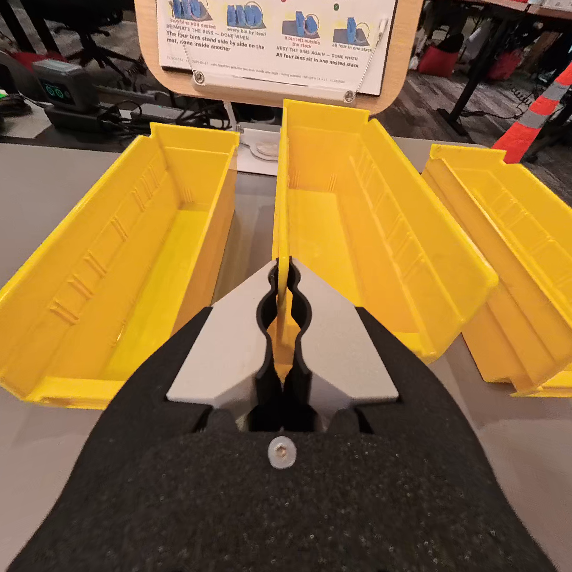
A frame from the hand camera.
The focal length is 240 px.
- From where this photo was taken, how far away is the surface at (514,20)? Reply in plain English.
- In this image, the depth of the surface at (514,20) is roughly 65.7 inches.
- Could you tell me how far apart the surface at (511,169) and the surface at (137,125) really are? Reply in plain English.
- The actual distance between the surface at (511,169) and the surface at (137,125) is close to 23.2 inches.
- Can you tell how far the surface at (0,427) is from the camera? Reply in plain English.
- The surface at (0,427) is at a depth of 7.3 inches.
- distance from camera to the surface at (511,169)? Reply in plain English.
- The image puts the surface at (511,169) at a depth of 12.1 inches.
- What depth does the camera see the surface at (30,530) at? Reply in plain English.
- Along the camera's viewing axis, the surface at (30,530) is 6.2 inches out.
- Quick one: how much further out is the surface at (137,125) than the surface at (472,163)? Reply in plain English.
- Subtracting the depth of the surface at (472,163) from that of the surface at (137,125) gives 4.1 inches.
